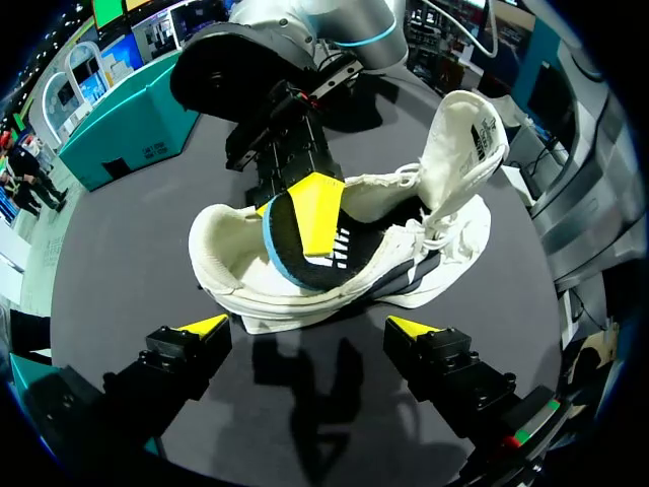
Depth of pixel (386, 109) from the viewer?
About 34.8 centimetres.
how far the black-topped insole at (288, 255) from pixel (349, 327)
About 11.6 centimetres.
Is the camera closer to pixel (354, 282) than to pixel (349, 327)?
Yes.
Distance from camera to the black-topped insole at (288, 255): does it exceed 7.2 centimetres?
Yes.
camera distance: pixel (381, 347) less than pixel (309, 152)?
No.
